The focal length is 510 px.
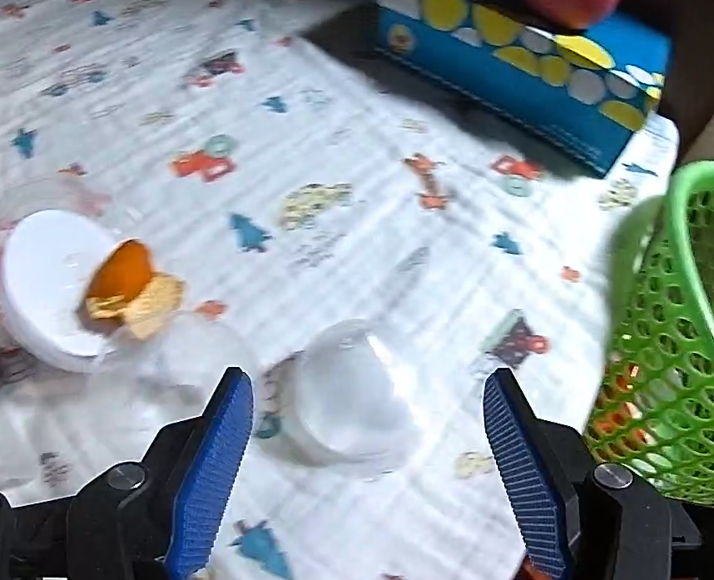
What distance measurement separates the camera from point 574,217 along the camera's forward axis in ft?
1.05

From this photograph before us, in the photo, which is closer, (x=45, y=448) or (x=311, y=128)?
(x=45, y=448)

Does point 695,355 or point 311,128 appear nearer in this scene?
point 695,355

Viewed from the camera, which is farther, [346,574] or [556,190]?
[556,190]

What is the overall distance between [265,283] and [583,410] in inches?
7.02

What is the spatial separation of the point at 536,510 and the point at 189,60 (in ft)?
1.25

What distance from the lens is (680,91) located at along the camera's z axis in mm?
389

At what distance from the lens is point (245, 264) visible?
26.4cm

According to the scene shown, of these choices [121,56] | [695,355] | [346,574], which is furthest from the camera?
[121,56]

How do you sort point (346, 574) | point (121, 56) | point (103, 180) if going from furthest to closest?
point (121, 56)
point (103, 180)
point (346, 574)

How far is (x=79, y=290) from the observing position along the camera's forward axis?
0.667 ft

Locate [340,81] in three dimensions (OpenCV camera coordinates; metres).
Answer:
(-0.013, -0.157, 0.365)

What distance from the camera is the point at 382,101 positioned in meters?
0.36

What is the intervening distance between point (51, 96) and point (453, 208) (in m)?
0.30

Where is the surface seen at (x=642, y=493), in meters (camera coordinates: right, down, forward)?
(0.046, 0.034, 0.070)

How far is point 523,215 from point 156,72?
0.28 m

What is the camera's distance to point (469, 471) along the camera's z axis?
21.9 cm

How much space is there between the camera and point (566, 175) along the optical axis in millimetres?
345

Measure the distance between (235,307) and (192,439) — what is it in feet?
0.54

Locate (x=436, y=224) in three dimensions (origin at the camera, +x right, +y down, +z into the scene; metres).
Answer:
(0.047, -0.039, 0.301)

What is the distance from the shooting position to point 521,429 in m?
0.10

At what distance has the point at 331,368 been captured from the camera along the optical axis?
0.787 ft

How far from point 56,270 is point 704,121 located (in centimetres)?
54.7
